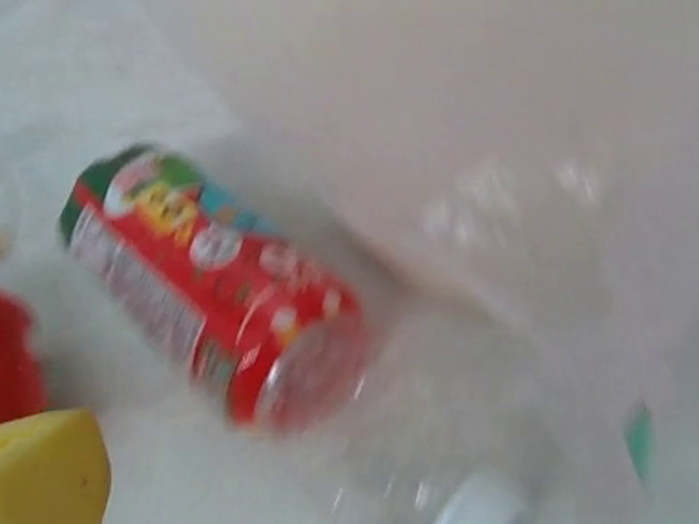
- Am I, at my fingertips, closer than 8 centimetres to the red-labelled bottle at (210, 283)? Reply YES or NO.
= NO.
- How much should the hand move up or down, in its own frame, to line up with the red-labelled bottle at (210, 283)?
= Down by 6.7 centimetres.
